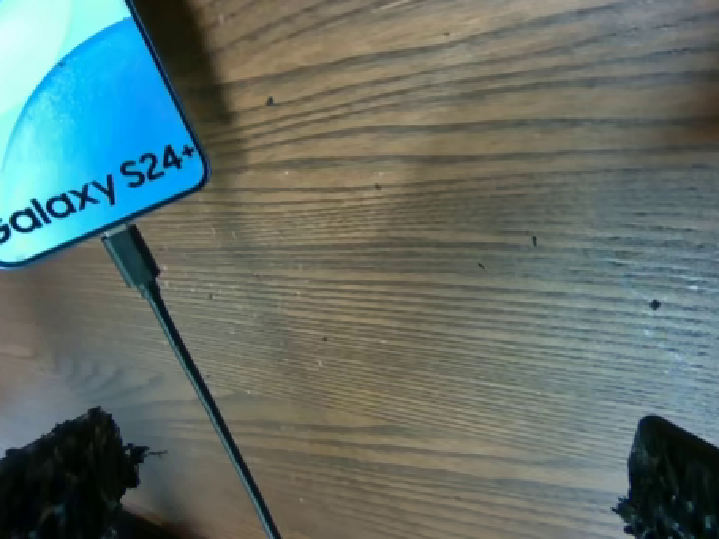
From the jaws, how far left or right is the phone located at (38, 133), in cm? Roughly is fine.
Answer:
Close to 11 cm left.
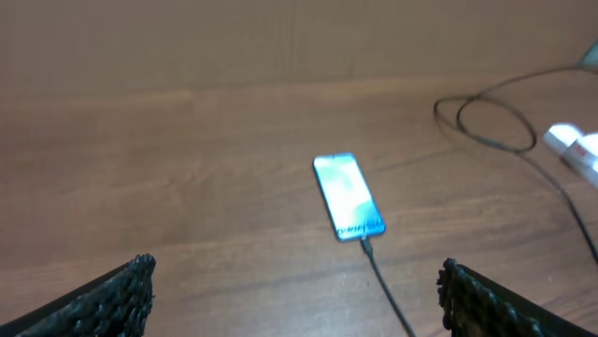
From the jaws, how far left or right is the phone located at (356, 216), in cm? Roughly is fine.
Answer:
Close to 8 cm right.
